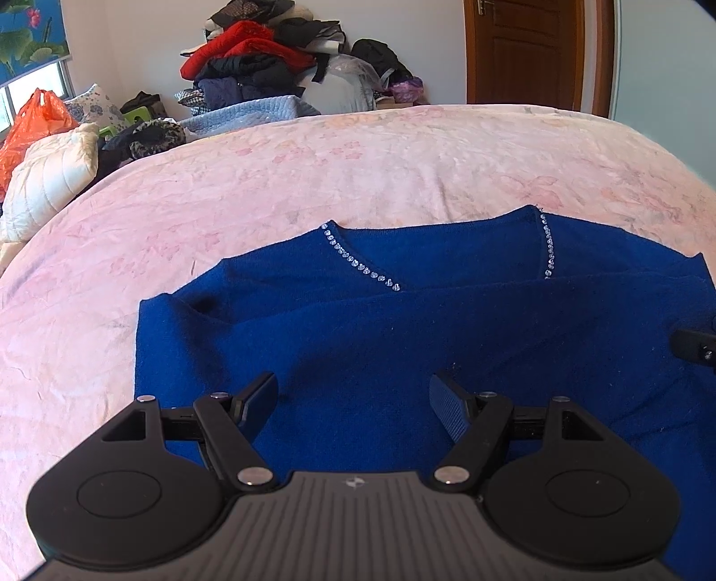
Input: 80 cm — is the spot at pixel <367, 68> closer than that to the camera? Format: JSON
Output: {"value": false}
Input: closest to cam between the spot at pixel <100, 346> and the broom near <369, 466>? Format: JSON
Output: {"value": null}
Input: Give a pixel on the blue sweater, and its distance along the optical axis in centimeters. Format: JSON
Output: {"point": [402, 322], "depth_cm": 19.0}
